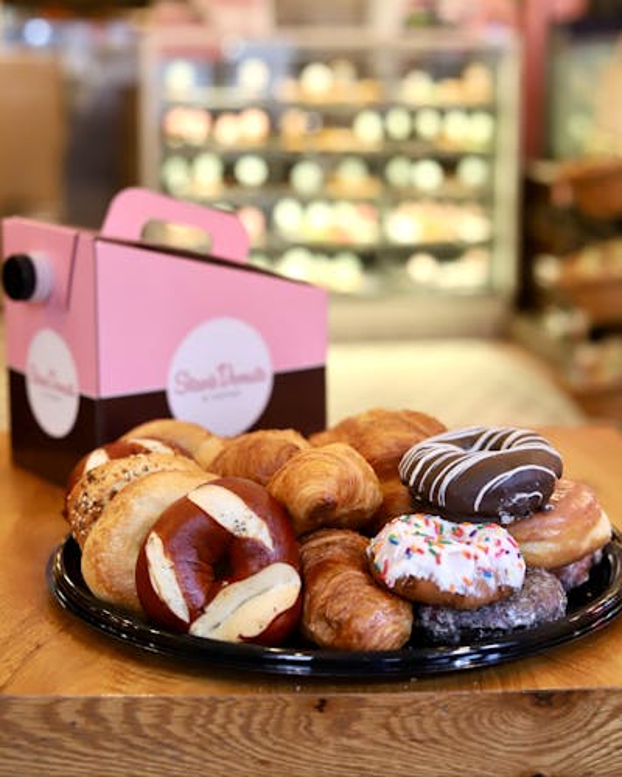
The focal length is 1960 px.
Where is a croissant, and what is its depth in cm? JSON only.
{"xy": [381, 435], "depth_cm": 159.3}
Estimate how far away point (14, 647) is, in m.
1.418
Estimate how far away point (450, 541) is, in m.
1.376
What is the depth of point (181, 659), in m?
1.360
